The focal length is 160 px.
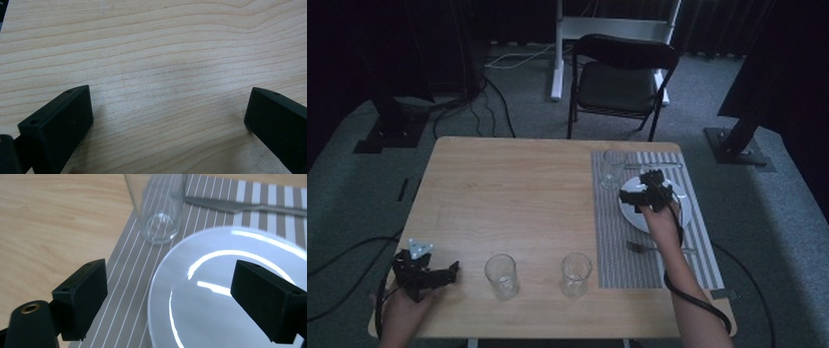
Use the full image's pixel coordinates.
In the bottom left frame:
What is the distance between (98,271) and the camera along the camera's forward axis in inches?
3.32

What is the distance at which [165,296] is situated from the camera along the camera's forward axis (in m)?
0.176

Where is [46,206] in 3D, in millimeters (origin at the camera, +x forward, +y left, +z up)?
(272, 185, 95)

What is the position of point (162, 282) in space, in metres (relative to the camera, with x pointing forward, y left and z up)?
(0.180, -0.011, -0.025)

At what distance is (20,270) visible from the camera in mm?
221

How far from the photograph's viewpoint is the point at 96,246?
227mm

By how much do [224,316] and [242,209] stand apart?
15.7 centimetres

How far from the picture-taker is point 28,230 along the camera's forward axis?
25.1 centimetres

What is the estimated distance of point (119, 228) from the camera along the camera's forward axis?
237 mm

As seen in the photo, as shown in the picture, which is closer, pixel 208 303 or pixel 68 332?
pixel 68 332

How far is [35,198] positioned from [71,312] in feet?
1.029

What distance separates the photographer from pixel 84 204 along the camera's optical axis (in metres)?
0.266

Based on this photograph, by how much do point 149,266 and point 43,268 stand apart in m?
0.149

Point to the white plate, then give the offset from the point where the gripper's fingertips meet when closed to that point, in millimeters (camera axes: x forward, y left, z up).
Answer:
(217,318), offset (58, -61, -56)

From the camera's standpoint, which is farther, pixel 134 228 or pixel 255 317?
pixel 134 228

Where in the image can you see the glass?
[157, 206]

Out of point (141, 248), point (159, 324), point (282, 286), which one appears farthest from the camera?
point (141, 248)

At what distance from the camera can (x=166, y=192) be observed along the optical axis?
151 mm

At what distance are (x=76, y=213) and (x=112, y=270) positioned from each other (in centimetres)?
12.8
